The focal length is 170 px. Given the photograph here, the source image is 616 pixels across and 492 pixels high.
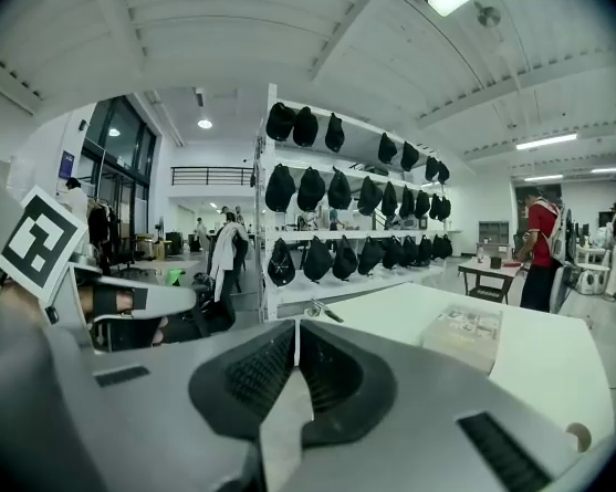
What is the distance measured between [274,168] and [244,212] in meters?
6.149

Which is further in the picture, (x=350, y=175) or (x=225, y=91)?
(x=225, y=91)

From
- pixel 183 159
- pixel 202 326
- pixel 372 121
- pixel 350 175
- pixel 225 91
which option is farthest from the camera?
pixel 183 159

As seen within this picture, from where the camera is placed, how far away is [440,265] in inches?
67.76

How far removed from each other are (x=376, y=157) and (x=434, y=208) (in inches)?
31.64

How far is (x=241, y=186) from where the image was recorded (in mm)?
5817

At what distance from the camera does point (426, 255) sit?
136.6 cm

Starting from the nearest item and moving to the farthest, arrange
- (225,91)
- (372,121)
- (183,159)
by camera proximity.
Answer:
(372,121)
(225,91)
(183,159)

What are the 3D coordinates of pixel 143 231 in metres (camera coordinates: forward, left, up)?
(3.795, 5.077, 0.381)

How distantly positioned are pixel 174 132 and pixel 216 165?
202.8cm

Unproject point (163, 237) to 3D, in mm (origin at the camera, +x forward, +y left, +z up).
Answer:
(4378, 4754, 238)

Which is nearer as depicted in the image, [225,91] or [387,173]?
[387,173]

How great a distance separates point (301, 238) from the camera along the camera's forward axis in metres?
0.940

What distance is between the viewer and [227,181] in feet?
18.444

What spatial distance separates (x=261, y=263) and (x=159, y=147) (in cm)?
637.1

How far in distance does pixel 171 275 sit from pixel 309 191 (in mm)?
1224

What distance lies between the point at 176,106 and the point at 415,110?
596.5 cm

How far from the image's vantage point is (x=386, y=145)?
109.7 cm

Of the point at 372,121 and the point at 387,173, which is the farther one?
the point at 372,121

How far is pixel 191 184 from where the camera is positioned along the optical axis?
511.2cm

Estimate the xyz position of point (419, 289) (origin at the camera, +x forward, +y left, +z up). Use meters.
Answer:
(0.711, -0.531, -0.208)

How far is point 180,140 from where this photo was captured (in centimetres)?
464.3

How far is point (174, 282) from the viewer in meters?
1.092
